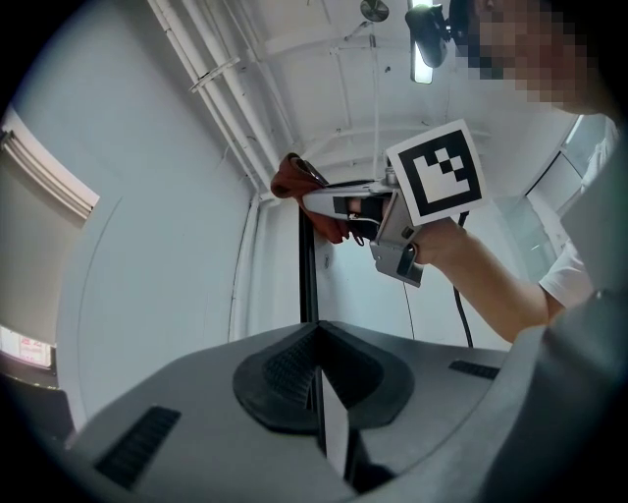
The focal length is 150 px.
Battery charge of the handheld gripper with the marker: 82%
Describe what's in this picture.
A fisheye view from a grey gripper looks up at a person holding another gripper with a black and white marker, which has a reddish-brown cloth in its jaws, in a white room with pipes overhead.
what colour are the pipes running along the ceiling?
The ceiling pipes are white.
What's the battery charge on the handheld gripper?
The handheld gripper's battery is at 82%.
the depth at pixel (358, 190)? (Unit: cm)
approx. 14 cm
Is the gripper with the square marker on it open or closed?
closed on some fabric
What depth would a depth sensor at the camera report for pixel (248, 242)? (Unit: cm)
approx. 143 cm
At what distance from the camera does the cloth at (291, 179) appear? (Unit: cm)
approx. 18 cm
